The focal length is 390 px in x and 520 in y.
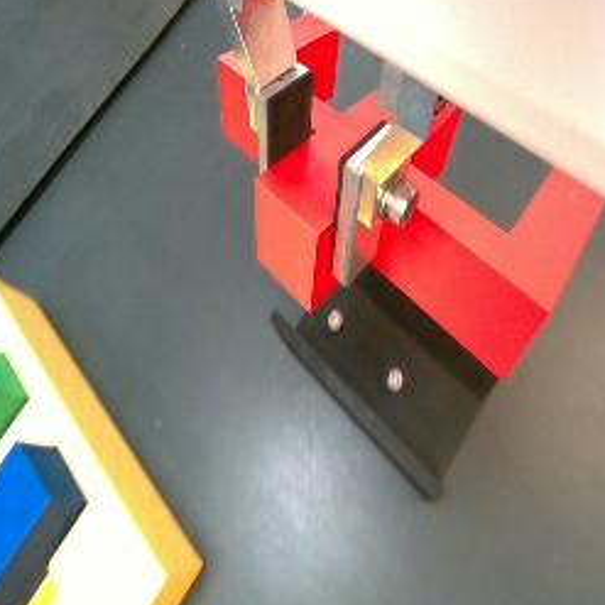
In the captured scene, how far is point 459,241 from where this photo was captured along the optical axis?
0.140m

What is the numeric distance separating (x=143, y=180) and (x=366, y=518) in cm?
28.6

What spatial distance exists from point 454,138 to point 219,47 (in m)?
0.236

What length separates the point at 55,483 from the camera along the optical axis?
0.683 feet

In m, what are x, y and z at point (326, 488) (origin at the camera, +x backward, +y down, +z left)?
(-0.252, 0.092, -0.016)

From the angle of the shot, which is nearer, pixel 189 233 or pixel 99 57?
pixel 189 233

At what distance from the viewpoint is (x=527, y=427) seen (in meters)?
0.241

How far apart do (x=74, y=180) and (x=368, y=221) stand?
0.352 meters

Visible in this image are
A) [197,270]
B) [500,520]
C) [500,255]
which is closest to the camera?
[500,255]

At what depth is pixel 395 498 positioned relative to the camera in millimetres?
243

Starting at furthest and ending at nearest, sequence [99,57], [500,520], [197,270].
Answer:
[99,57], [197,270], [500,520]

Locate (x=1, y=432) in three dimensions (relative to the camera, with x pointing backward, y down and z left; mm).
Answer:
(-242, 63, 196)

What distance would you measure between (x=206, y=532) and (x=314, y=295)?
17.3cm

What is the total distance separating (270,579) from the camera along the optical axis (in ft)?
0.796

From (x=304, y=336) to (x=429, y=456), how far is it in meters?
0.101

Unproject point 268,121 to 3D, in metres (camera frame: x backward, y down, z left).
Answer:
(-0.141, -0.050, 0.013)

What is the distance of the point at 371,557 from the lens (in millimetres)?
237

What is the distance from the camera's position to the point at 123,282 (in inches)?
12.73

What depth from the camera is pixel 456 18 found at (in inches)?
2.51

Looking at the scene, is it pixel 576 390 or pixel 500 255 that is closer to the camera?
pixel 500 255

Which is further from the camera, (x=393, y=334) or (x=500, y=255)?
(x=393, y=334)

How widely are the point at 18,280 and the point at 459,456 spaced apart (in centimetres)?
38.7

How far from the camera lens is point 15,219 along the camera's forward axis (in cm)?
36.8
